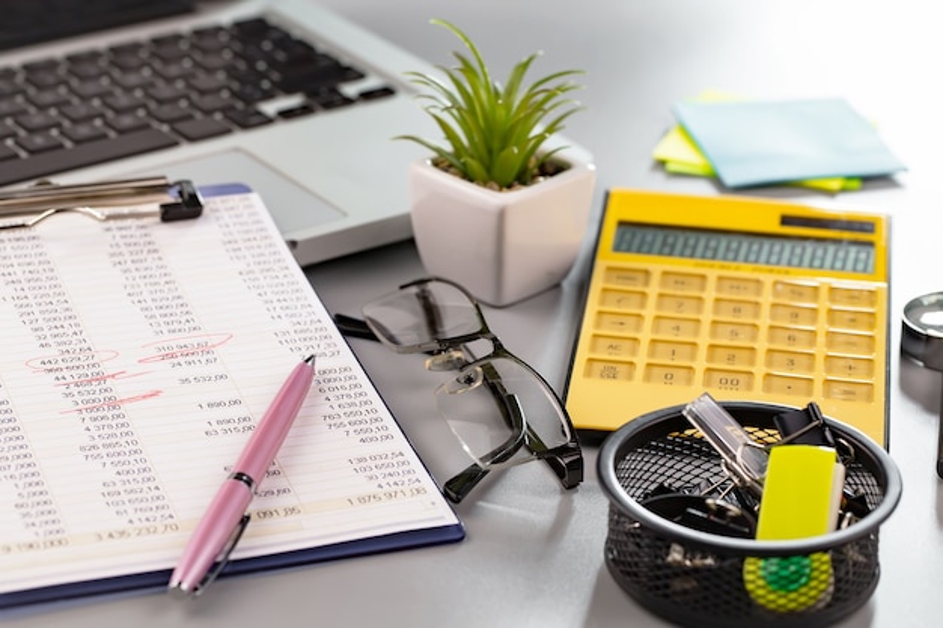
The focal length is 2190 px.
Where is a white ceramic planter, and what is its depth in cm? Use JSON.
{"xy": [500, 229], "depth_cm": 89.1}
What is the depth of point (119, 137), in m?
1.028
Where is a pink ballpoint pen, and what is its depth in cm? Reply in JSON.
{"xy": [240, 488], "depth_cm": 75.7}
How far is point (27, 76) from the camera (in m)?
1.107
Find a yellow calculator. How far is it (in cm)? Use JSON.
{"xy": [734, 310], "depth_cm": 89.6}
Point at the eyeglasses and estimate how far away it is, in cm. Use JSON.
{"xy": [476, 387], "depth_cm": 83.9}
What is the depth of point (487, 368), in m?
0.841
